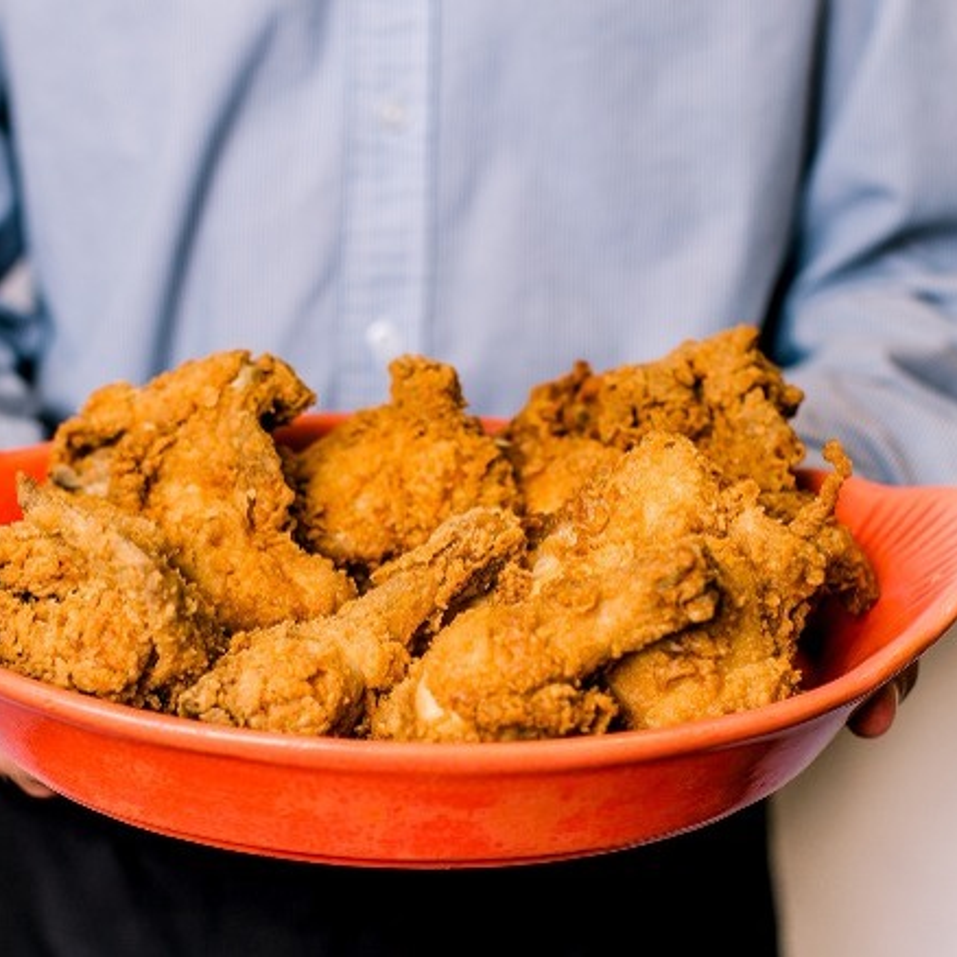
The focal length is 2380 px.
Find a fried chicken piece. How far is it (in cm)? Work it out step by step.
Location: (575, 608)
Opposite edges: (400, 739), (719, 477)
Size in pixels = sqrt((719 - 400)**2 + (739 - 477)**2) = 413 px
Physical size ~ 12.5 cm
Depth = focal length * physical size / size in pixels = 2380 * 12.5 / 413 = 72.0 cm
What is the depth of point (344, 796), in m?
0.674
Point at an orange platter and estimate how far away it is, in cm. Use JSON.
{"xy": [398, 774], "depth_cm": 66.1}
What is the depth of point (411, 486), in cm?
82.5
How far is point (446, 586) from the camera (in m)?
0.753
